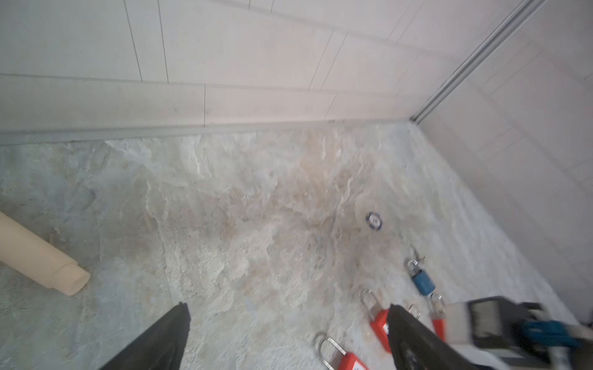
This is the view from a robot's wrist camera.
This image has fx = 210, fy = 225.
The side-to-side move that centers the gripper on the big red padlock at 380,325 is 149 millimeters to the right.
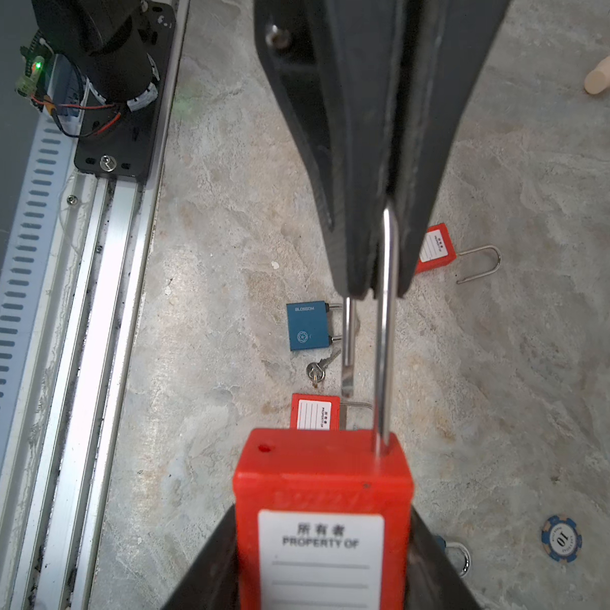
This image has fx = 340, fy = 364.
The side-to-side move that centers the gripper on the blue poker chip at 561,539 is 249 millimeters to the right.
